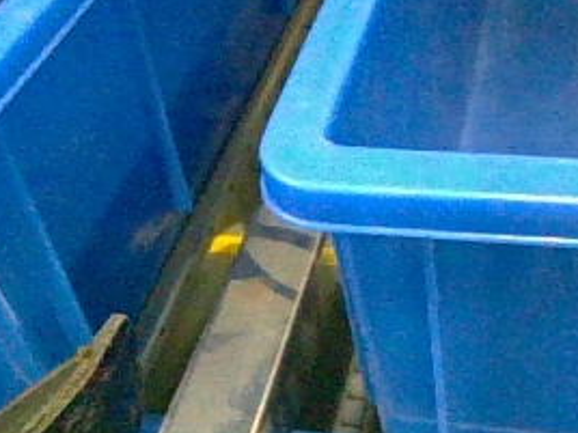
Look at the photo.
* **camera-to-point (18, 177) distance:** 0.296 metres
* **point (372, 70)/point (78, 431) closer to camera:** Point (78, 431)
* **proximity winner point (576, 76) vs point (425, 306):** Point (425, 306)
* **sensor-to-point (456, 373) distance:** 0.279 metres
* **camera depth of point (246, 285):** 0.387 metres
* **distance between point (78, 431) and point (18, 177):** 0.221 metres
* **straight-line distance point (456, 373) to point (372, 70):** 0.104 metres
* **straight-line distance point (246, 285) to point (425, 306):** 0.145 metres
